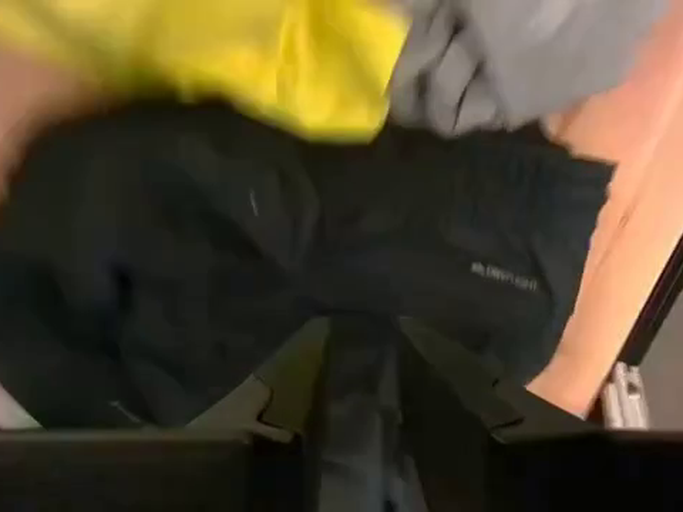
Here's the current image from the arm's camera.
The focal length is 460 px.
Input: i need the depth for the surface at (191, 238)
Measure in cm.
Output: ~25.7 cm
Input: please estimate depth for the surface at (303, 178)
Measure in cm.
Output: ~26.3 cm
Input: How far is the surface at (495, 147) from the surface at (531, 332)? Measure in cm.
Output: ~12.2 cm
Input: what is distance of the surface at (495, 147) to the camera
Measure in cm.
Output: ~28.3 cm
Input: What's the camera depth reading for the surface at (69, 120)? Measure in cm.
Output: ~27.0 cm
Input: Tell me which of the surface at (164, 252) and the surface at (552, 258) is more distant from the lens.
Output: The surface at (552, 258)
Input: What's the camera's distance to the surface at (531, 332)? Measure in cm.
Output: ~30.5 cm
